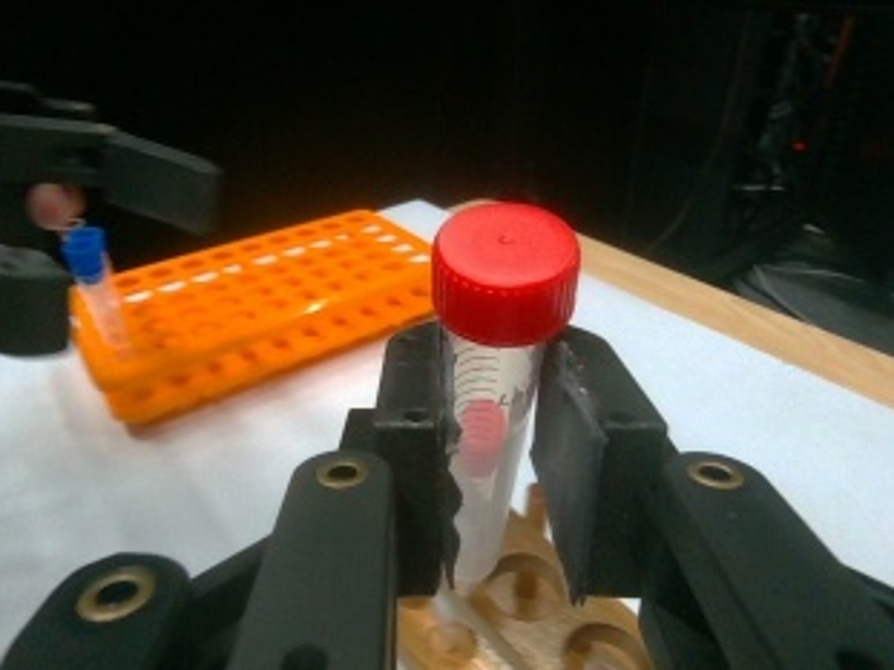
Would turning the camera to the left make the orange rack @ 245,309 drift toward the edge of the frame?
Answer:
No.
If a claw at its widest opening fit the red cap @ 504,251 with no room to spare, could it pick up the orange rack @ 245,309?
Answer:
No.
